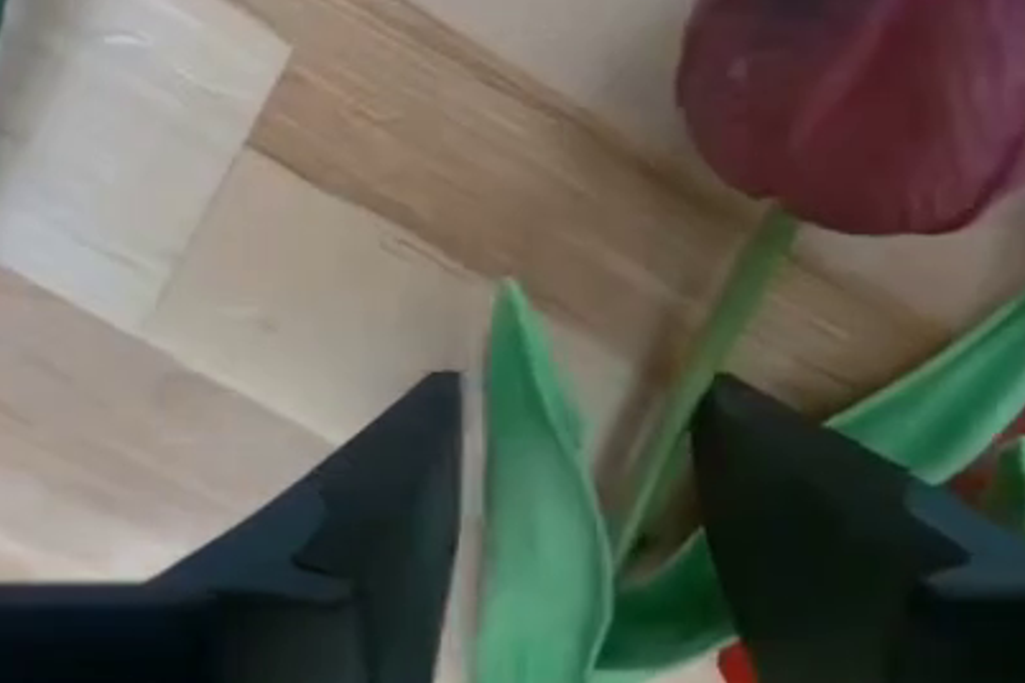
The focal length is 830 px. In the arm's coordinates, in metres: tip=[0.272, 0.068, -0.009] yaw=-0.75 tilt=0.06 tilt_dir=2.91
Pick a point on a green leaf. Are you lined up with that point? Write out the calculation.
Green leaf: pixel (536, 510)
Going straight down, the gripper lands at: (595, 408)
Offset right in the picture ≈ -0.007 m
Offset up in the picture ≈ -0.011 m
Picture right, in the arm's axes = (cos(yaw), sin(yaw)) = (cos(-0.75), sin(-0.75)) = (0.732, -0.682)
Picture up, in the arm's axes = (-sin(yaw), cos(yaw)) = (0.682, 0.732)
Move = offset right · picture right + offset up · picture up = -0.007 · (0.732, -0.682) + (-0.011) · (0.682, 0.732) = (-0.013, -0.003) m
Goal = tip + move = (0.272, 0.068) + (-0.013, -0.003) = (0.259, 0.065) m
Distance to move = √((-0.013)² + (-0.003)²) = 0.013 m
Lined up (within 0.02 m)? 0.013 < 0.02, so yes
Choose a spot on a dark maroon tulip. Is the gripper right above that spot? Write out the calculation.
Dark maroon tulip: pixel (931, 11)
Going straight down, the gripper lands at: (595, 408)
Offset right in the picture ≈ 0.025 m
Offset up in the picture ≈ 0.053 m
Picture right, in the arm's axes = (cos(yaw), sin(yaw)) = (cos(-0.75), sin(-0.75)) = (0.732, -0.682)
Picture up, in the arm's axes = (-sin(yaw), cos(yaw)) = (0.682, 0.732)
Move = offset right · picture right + offset up · picture up = 0.025 · (0.732, -0.682) + 0.053 · (0.682, 0.732) = (0.054, 0.022) m
Goal = tip + move = (0.272, 0.068) + (0.054, 0.022) = (0.326, 0.090) m
Distance to move = √(0.054² + 0.022²) = 0.058 m
Lined up (within 0.02 m)? 0.058 ≥ 0.02, so no
